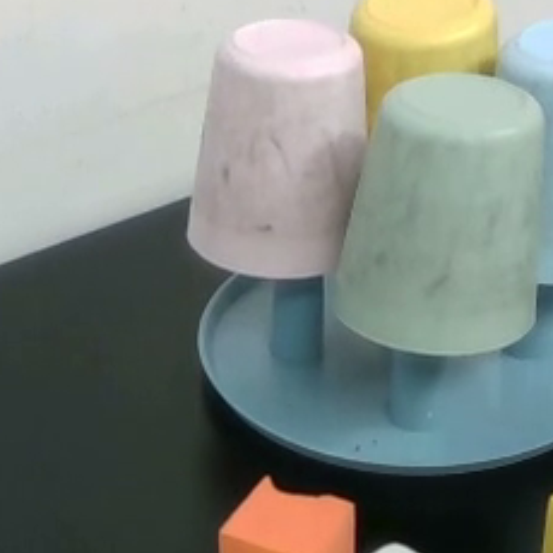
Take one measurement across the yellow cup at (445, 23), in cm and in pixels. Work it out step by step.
Actual size ≈ 6.1 cm
Opposite edges: (365, 61), (491, 2)
Size in pixels = √((491 - 365)² + (61 - 2)²) = 139 px
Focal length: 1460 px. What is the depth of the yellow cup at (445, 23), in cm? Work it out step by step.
Depth = focal length · actual size / size in pixels = 1460 · 6.1 / 139 = 64.1 cm
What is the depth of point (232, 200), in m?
0.607
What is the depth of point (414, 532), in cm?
56.4
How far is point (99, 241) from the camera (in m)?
0.769
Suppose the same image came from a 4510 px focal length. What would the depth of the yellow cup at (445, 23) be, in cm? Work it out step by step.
Depth = focal length · actual size / size in pixels = 4510 · 6.1 / 139 = 197.9 cm
